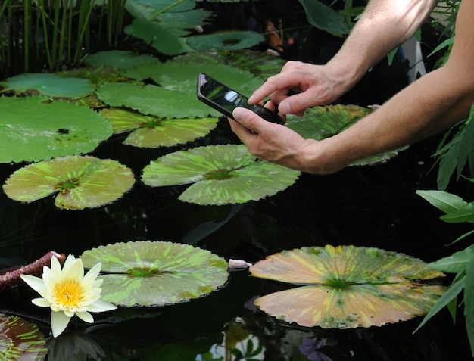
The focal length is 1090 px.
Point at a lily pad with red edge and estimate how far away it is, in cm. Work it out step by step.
Position in the image: (347, 286)
Edges: (251, 272), (444, 289)
Span in pixels = √((444 - 251)² + (289 - 272)²) = 194 px
Physical span ≈ 26.2 cm
Depth = focal length · physical span / span in pixels = 1090 · 26.2 / 194 = 147.2 cm
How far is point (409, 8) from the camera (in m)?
1.67
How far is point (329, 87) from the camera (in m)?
1.64
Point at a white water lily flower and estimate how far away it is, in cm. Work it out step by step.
Position in the image: (69, 292)
Edges: (21, 275), (116, 308)
Span in pixels = √((116 - 21)² + (308 - 275)²) = 101 px
Physical span ≈ 12.7 cm
Depth = focal length · physical span / span in pixels = 1090 · 12.7 / 101 = 137.1 cm
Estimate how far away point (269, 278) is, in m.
1.51
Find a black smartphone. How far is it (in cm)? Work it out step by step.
Position in the image: (229, 99)
Edges: (198, 85), (283, 122)
Span in pixels = √((283 - 198)² + (122 - 85)²) = 93 px
Physical span ≈ 13.5 cm
Depth = focal length · physical span / span in pixels = 1090 · 13.5 / 93 = 158.2 cm
